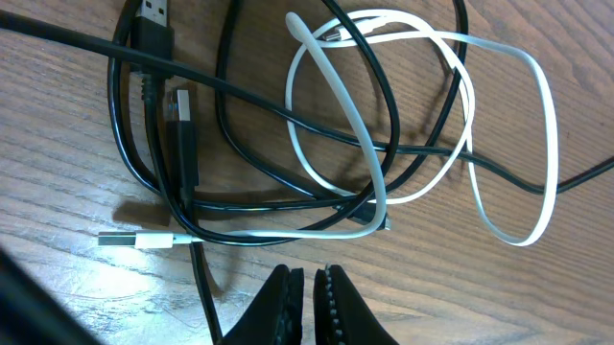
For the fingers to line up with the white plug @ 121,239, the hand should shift 8 centimeters to the left.
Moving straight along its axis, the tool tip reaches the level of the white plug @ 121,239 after 3 centimeters.
